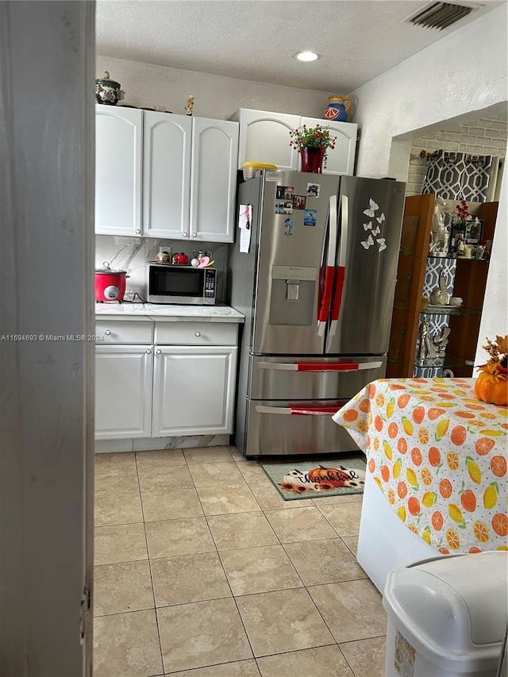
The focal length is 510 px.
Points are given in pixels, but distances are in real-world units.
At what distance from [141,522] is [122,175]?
84.9 inches

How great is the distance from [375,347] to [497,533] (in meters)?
1.99

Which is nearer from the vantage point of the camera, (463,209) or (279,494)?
(279,494)

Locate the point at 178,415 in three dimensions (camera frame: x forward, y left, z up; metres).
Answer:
(3.37, 0.50, -0.51)

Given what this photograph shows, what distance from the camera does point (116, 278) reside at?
341cm

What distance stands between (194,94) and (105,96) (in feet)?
2.40

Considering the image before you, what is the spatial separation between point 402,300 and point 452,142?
136 cm

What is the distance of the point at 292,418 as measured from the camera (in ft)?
11.0

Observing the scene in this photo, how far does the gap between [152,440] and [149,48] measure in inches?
102

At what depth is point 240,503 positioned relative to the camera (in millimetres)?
2814

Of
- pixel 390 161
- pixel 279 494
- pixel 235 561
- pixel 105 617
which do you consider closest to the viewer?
pixel 105 617

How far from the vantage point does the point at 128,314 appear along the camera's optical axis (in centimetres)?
312

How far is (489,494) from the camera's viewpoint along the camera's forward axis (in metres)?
1.51

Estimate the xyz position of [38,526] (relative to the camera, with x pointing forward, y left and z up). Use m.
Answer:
(0.57, 0.24, -0.21)

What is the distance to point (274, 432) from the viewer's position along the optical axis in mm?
3338

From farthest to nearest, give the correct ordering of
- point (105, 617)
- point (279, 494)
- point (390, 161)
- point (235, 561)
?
point (390, 161) → point (279, 494) → point (235, 561) → point (105, 617)

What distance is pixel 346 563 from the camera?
7.63 ft

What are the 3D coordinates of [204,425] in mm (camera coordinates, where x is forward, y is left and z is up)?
(3447, 337, -587)

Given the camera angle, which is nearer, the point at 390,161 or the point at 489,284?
the point at 489,284

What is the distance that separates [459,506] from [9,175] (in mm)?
1586

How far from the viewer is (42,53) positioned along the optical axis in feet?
1.54

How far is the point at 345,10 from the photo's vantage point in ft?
8.59
